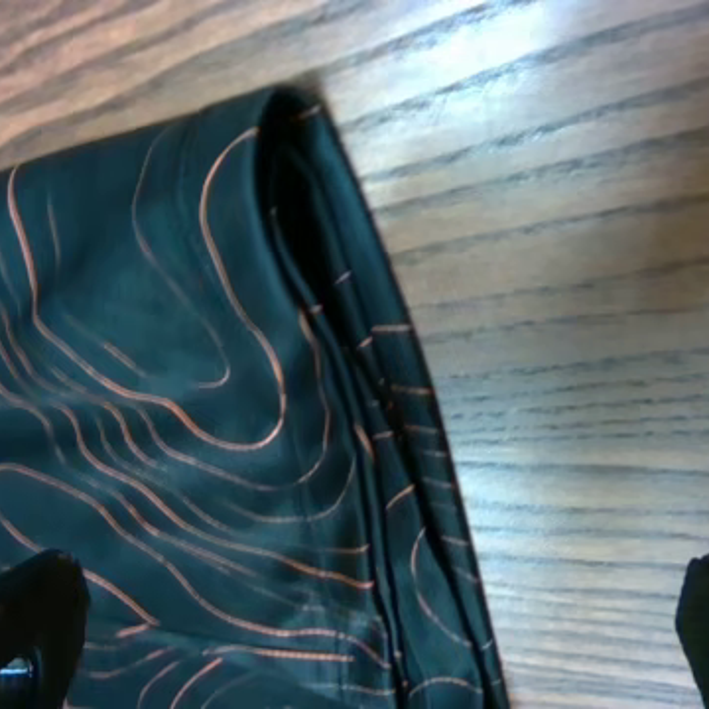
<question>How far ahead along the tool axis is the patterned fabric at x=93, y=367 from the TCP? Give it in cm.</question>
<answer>8.1 cm</answer>
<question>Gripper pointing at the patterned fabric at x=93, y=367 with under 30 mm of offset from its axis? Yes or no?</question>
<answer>no</answer>
